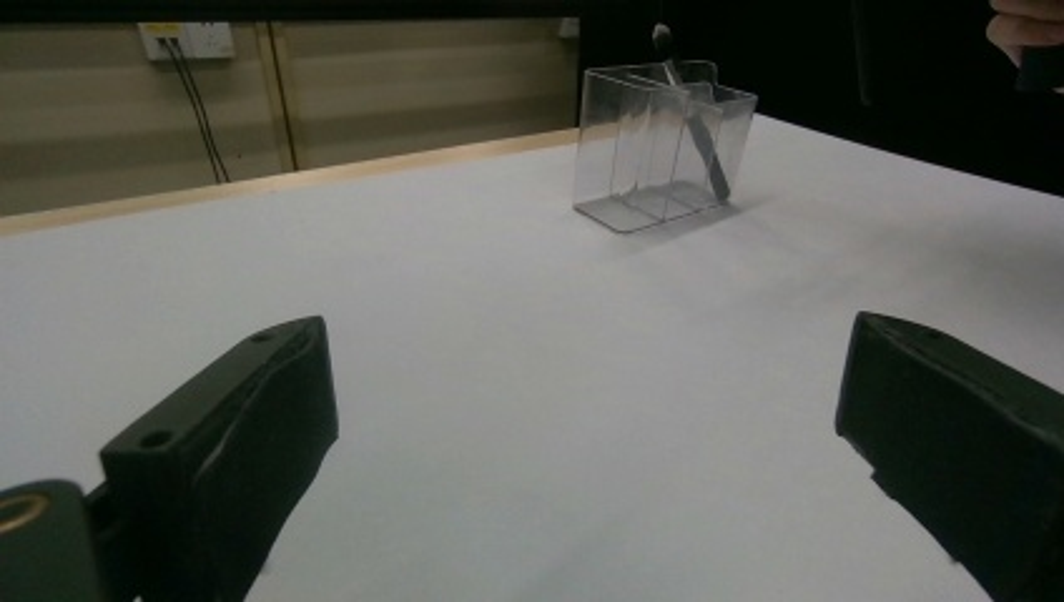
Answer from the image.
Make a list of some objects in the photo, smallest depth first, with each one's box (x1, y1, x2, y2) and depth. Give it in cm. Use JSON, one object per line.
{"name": "clear plastic organizer", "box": [575, 60, 758, 233], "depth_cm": 35.9}
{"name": "white power outlet", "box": [138, 23, 236, 60], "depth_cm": 118.8}

